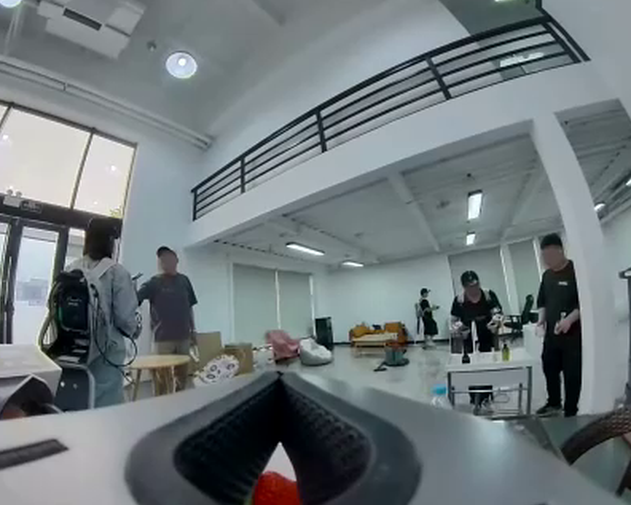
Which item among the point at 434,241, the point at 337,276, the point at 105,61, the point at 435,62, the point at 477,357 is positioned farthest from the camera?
the point at 337,276

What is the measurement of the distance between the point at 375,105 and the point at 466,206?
240.4 centimetres

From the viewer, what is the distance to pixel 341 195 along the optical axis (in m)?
3.181

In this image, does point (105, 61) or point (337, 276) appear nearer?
point (105, 61)

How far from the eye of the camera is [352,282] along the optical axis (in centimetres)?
690.9

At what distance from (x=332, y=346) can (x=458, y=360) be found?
493.5 centimetres

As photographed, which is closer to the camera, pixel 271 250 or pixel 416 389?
pixel 416 389

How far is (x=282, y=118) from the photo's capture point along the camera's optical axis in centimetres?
329.4

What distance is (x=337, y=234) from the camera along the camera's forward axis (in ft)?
15.518

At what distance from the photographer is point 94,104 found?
9.454 ft

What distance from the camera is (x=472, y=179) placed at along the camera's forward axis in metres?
2.965

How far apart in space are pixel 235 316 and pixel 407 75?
16.538 ft

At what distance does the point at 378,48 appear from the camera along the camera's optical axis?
255.3 cm

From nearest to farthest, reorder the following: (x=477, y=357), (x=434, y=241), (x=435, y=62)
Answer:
(x=477, y=357) < (x=435, y=62) < (x=434, y=241)

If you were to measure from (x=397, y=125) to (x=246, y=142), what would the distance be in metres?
2.549

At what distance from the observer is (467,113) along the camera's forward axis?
5.893 ft

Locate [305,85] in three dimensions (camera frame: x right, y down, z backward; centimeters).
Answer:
(-9.6, -246.2, -313.2)

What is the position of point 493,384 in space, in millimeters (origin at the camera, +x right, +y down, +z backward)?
(1352, 969, -1486)

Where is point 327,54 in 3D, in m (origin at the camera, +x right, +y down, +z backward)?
(0.250, -2.876, -2.957)

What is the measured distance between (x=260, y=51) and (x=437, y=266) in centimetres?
601.6

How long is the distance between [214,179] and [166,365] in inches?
135.80

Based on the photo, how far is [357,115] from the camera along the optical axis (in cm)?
259.6

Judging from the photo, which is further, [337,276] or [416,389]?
[337,276]
